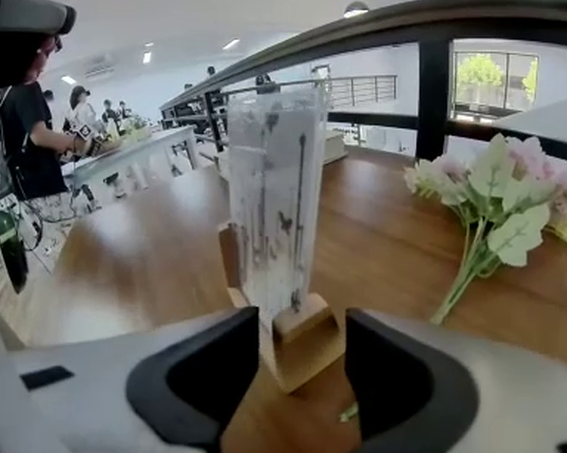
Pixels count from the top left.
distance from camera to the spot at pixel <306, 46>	0.480 metres
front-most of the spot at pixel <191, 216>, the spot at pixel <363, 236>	the spot at pixel <363, 236>
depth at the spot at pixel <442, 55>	0.267 metres
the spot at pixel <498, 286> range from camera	0.123 metres
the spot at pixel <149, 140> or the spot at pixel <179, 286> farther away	the spot at pixel <149, 140>
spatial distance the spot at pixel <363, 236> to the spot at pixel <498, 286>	0.125 metres
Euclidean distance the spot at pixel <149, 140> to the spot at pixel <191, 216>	1.178 metres
